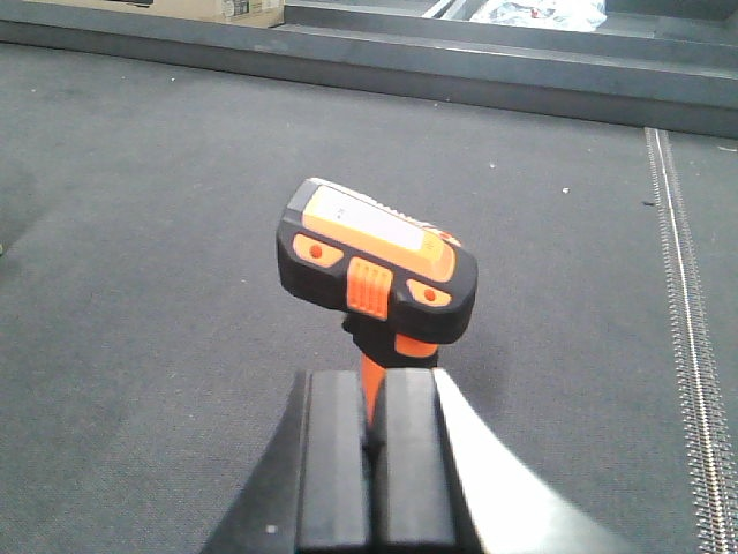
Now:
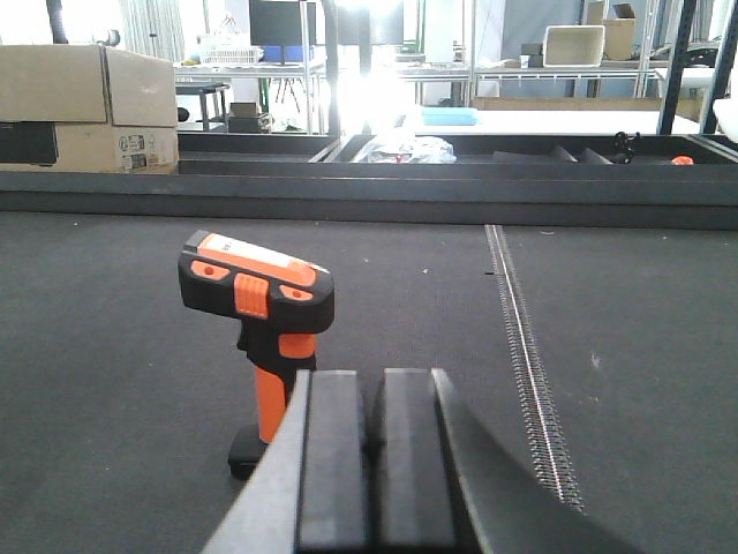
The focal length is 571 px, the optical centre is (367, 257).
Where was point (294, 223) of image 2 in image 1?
[409, 102]
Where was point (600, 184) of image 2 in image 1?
out of view
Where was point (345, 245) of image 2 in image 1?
[468, 140]
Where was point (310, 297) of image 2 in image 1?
[448, 300]
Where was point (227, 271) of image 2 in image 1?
[340, 254]
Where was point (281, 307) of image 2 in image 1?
[408, 312]
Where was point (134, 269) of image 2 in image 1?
[231, 147]
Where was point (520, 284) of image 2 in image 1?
[689, 226]
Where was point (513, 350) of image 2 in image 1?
[675, 324]
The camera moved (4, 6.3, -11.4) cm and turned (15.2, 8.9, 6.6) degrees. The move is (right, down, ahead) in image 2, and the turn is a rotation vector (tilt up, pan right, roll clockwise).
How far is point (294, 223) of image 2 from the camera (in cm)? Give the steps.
In image 1: (409, 102)
Lens distortion: small
With the camera's turn undone = (409, 102) rotated by (-15.2, -8.9, -6.6) degrees = (311, 258)
Shift in y = 258 - 223 = 35 px
Pixels from centre = 258 - 257 = 1 px
Depth = (focal length * move down - pixels from centre * move ahead) / shift = (571 * 6.3 - 1 * (-11.4)) / 35 = (3597.3 - (-11.4)) / 35 = 3608.7 / 35 = 103.1 cm
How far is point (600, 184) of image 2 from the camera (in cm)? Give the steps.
In image 1: out of view, so can't triangulate
Estimated depth: about 93.7 cm
